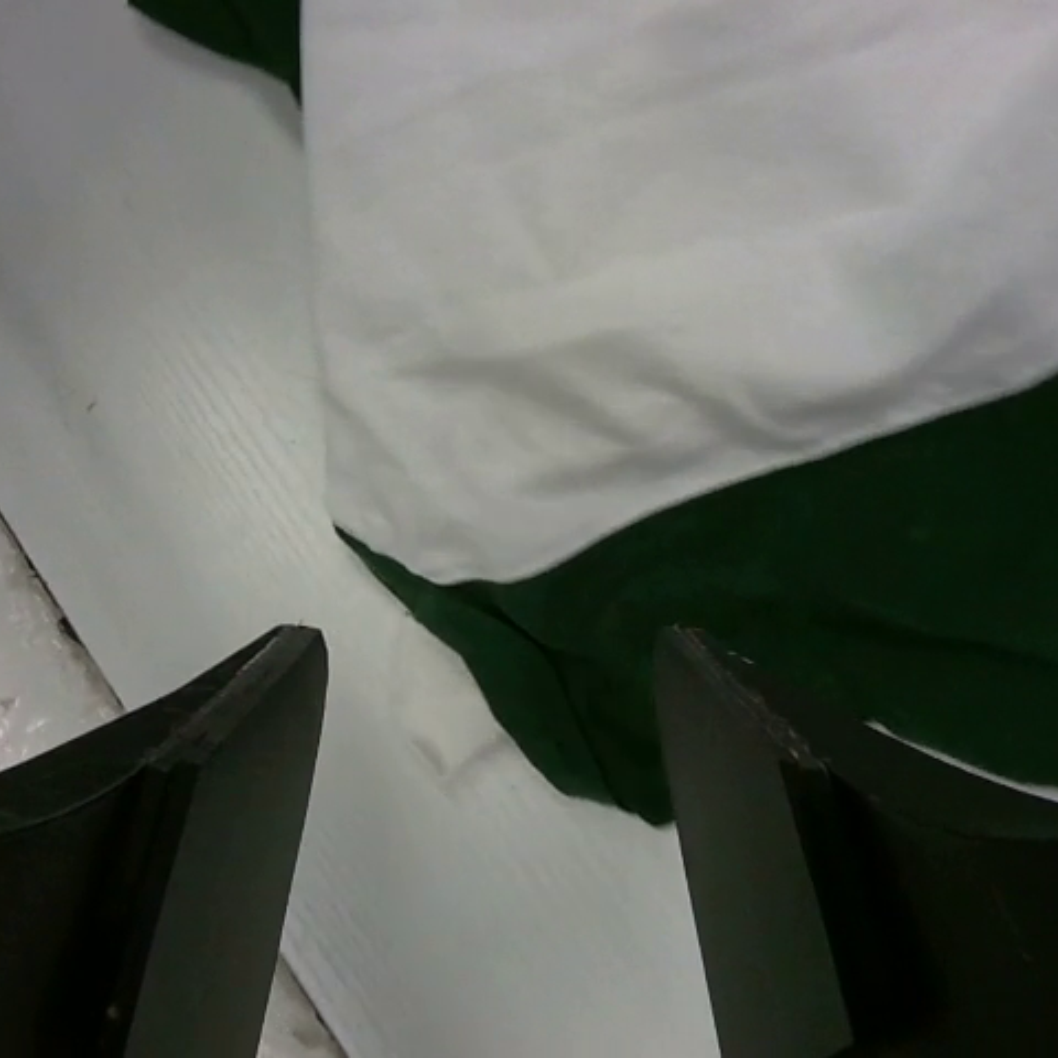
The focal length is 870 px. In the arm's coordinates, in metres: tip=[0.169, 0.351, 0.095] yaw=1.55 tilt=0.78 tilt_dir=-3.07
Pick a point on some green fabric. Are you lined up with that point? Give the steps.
Green fabric: pixel (975, 578)
Spot straight below the gripper: (514, 592)
Error right in the image ~ 0.102 m
Error up in the image ~ 0.005 m
Image right, in the arm's axes = (cos(yaw), sin(yaw)) = (cos(1.55), sin(1.55)) = (0.021, 1.000)
Image up, in the arm's axes = (-sin(yaw), cos(yaw)) = (-1.000, 0.021)
Move = error right * image right + error up * image up = 0.102 * (0.021, 1.000) + 0.005 * (-1.000, 0.021) = (-0.003, 0.102) m
New position = tip + move = (0.169, 0.351) + (-0.003, 0.102) = (0.166, 0.453) m
Distance to move = sqrt((-0.003)**2 + 0.102**2) = 0.102 m
Lined up (within 0.02 m)? 0.102 >= 0.02, so no
